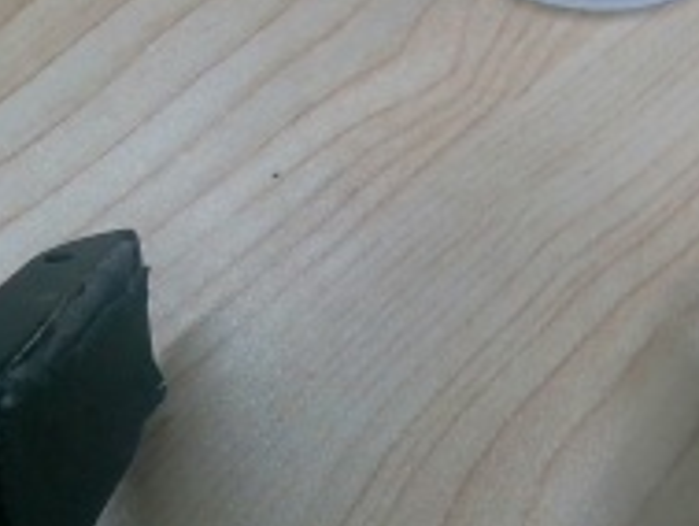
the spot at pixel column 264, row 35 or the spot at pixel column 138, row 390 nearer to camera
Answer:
spot at pixel column 138, row 390
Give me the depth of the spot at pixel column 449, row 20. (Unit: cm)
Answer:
12.8
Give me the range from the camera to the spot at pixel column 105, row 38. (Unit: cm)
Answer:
12.9
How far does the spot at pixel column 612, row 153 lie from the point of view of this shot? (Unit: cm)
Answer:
11.6
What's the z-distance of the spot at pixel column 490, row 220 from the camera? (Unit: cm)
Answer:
11.2
